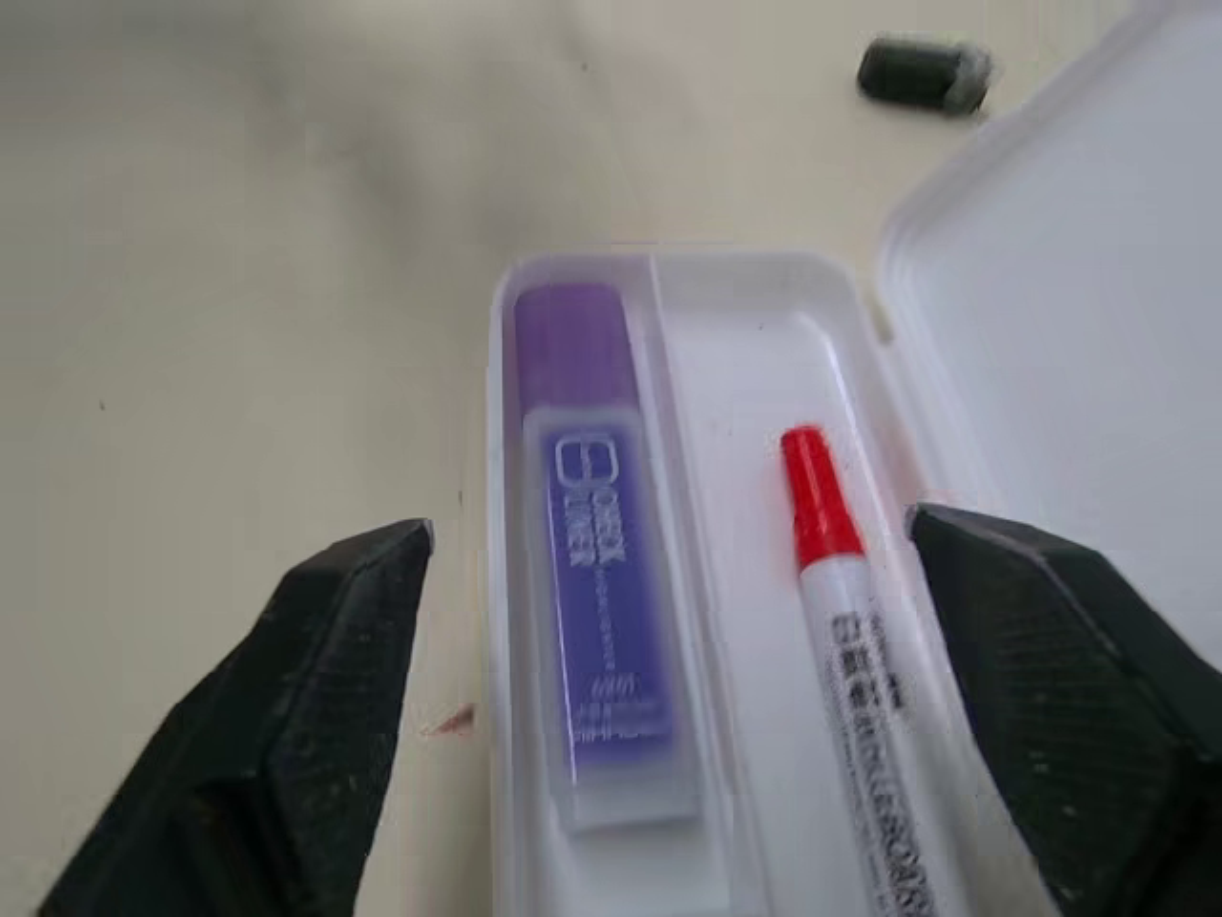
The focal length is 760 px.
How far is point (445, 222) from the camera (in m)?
0.21
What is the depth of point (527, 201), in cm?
21.2
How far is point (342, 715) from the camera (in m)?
0.07
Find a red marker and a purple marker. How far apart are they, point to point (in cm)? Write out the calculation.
Red marker: pixel (837, 593), depth ~ 15.1 cm
Purple marker: pixel (617, 725), depth ~ 13.1 cm
Difference across the image ~ 4.9 cm
Depth difference = 15.1 - 13.1 = 2.0 cm
Distance = sqrt(difference across the image**2 + depth difference**2) = sqrt(4.9**2 + 2.0**2) = 5.3 cm
